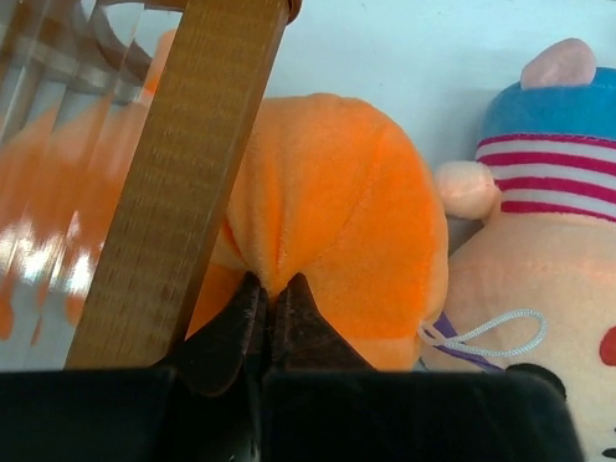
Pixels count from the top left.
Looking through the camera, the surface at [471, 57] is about 10.4 in away.
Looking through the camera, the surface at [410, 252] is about 5.8 in away.
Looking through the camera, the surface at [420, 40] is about 10.4 in away.
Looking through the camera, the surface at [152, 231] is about 3.9 in away.
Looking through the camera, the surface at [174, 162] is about 3.9 in away.
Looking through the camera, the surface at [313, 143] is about 5.3 in away.
